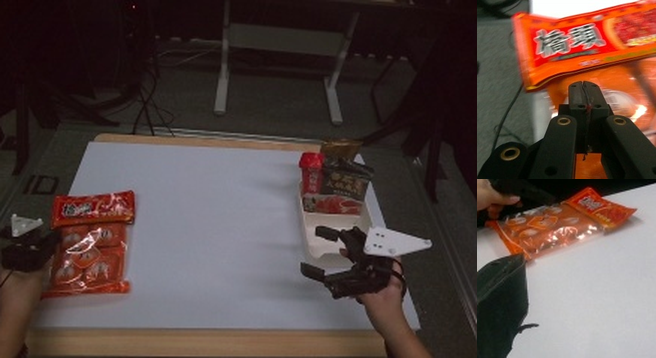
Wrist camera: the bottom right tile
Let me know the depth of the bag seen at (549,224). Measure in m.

0.533 m

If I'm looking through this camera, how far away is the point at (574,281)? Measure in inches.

16.3 in

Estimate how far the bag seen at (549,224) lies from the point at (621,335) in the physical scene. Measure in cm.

28.3 cm

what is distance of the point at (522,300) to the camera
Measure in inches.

3.7 in

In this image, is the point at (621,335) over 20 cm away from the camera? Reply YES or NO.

YES

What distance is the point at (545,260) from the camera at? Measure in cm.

47.2 cm

